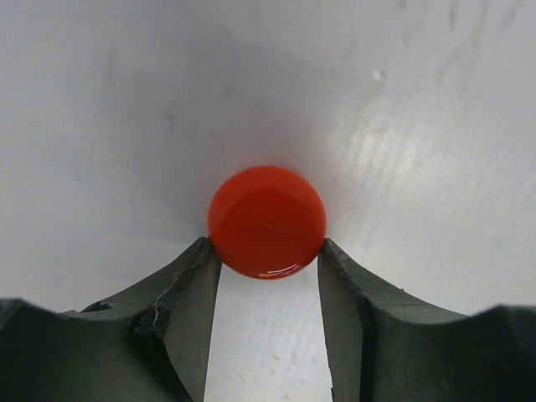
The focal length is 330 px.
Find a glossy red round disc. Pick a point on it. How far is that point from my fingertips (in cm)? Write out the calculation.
Where the fingertips would meet: pixel (268, 244), depth ≈ 14.9 cm
Glossy red round disc: pixel (266, 219), depth ≈ 12.2 cm
Forward = object depth - fingertip depth = 12.2 - 14.9 = -2.7 cm
Right of the fingertips ≈ -0.1 cm
Down from the fingertips ≈ -1.2 cm
Distance = √(forward² + right² + down²) = √((-2.7)² + (-0.1)² + (-1.2)²) = 3.0 cm
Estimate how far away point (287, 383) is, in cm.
19.1
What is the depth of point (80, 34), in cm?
11.8
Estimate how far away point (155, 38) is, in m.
0.118
